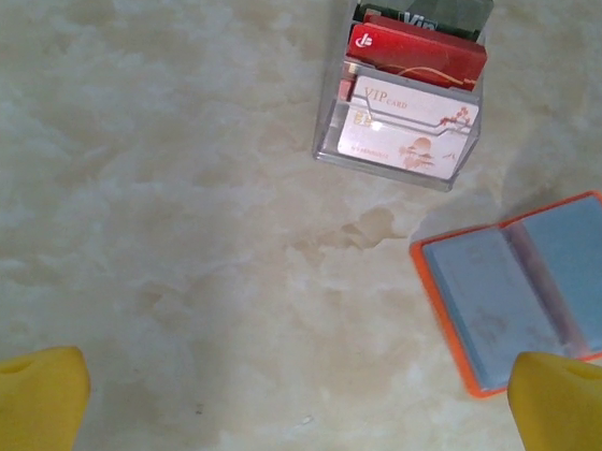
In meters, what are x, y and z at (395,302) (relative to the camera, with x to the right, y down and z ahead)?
(0.059, 0.048, 0.269)

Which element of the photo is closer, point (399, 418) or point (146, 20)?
point (399, 418)

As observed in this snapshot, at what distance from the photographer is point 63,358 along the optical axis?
0.085 m

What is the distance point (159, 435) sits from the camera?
0.212 metres

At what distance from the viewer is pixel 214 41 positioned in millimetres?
338

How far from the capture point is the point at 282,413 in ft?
0.747

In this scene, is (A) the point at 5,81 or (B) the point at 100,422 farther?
(A) the point at 5,81

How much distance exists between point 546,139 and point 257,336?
0.979ft

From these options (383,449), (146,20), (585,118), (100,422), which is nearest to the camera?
(100,422)

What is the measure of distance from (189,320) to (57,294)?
74 mm

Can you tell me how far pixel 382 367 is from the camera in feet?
0.817

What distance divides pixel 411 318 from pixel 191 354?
0.134 metres

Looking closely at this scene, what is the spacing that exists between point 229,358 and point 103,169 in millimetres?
145

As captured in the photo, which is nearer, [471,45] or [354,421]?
[354,421]

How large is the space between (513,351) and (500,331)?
1.3 cm

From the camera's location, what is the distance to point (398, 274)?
0.278 metres

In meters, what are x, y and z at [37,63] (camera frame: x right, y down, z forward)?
(-0.190, -0.116, 0.296)

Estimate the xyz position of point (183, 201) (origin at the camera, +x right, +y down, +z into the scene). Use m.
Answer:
(-0.076, -0.016, 0.271)

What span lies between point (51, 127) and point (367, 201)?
0.219 m

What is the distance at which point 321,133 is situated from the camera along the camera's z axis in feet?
0.972

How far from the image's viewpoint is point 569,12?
0.458 m

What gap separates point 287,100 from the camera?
325mm

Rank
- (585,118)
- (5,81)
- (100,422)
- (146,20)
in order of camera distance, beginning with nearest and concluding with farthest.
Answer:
(100,422), (5,81), (146,20), (585,118)
